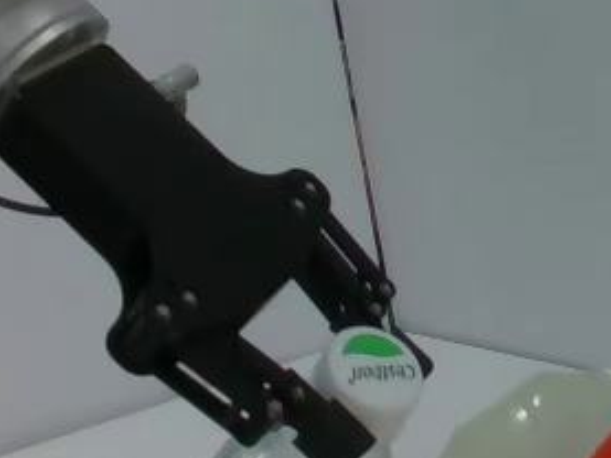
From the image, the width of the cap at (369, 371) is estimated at 3 cm.
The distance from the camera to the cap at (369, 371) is 42 cm.
